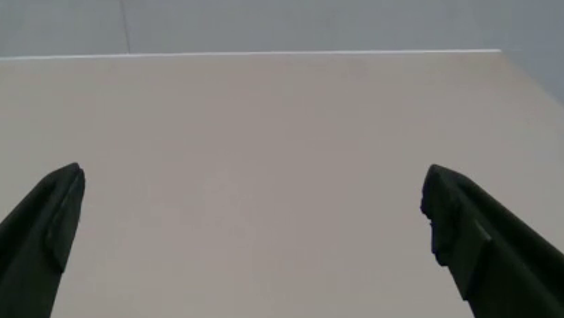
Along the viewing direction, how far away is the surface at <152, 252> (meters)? 0.393
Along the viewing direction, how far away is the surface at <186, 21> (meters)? 0.716
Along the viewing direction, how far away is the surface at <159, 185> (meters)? 0.461
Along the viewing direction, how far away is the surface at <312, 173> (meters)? 0.489
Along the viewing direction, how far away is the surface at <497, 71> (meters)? 0.675
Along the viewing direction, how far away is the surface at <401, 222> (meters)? 0.441
